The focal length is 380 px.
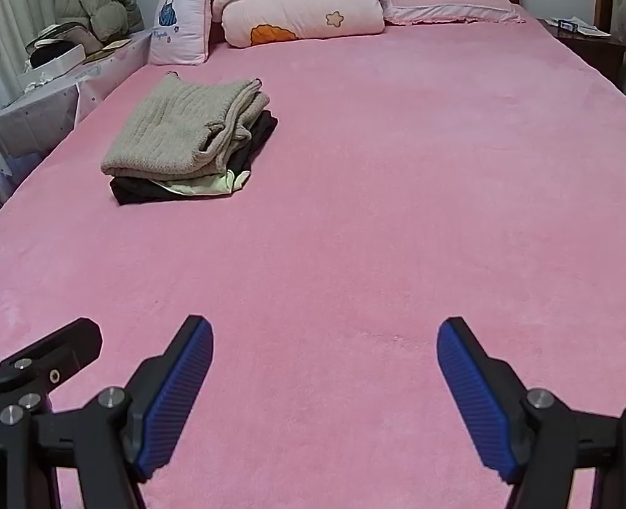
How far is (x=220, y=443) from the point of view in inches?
11.97

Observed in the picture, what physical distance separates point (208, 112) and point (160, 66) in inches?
37.33

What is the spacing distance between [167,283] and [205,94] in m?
0.440

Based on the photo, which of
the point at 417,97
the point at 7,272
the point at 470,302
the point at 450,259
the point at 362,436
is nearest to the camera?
the point at 362,436

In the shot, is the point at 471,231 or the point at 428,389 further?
the point at 471,231

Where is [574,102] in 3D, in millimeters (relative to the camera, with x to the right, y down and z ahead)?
(632, -352, 688)

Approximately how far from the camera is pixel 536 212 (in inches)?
18.17

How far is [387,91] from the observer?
81.8 cm

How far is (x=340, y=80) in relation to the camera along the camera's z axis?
0.897 metres

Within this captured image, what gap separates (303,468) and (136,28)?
7.339ft

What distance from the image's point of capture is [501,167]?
0.548 metres

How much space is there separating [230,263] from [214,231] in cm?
7.6

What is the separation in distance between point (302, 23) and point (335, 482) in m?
1.378

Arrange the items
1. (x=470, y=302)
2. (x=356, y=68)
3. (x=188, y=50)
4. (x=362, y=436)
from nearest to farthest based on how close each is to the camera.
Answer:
1. (x=362, y=436)
2. (x=470, y=302)
3. (x=356, y=68)
4. (x=188, y=50)

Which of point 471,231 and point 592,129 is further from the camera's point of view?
point 592,129

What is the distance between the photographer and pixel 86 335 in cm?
12.9

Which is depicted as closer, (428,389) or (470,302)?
(428,389)

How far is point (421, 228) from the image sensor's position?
47.1 cm

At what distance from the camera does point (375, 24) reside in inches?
46.18

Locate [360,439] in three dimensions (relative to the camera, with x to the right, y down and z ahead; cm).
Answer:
(3.9, 16.1, 29.6)

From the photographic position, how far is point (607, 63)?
4.053 feet

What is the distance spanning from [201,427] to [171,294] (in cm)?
18.9

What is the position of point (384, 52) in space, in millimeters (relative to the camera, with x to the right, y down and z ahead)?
(221, -623, 1032)
